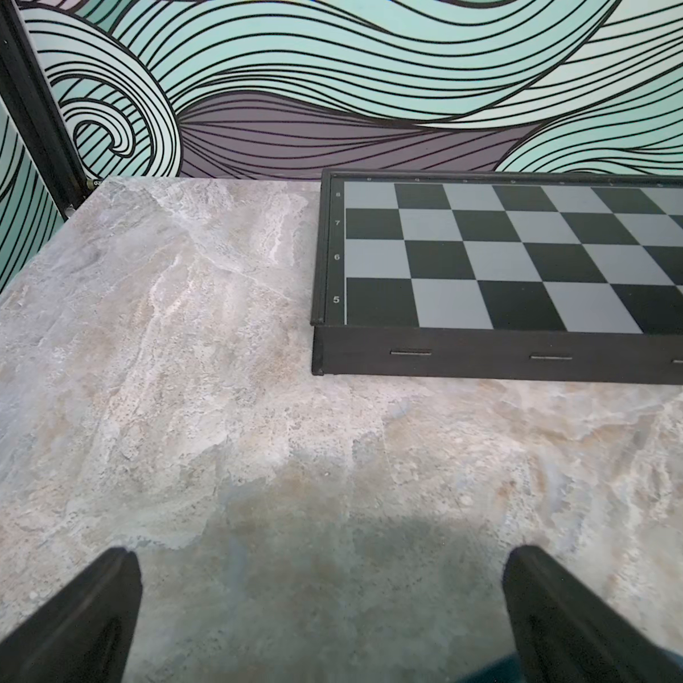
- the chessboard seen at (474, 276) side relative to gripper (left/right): right
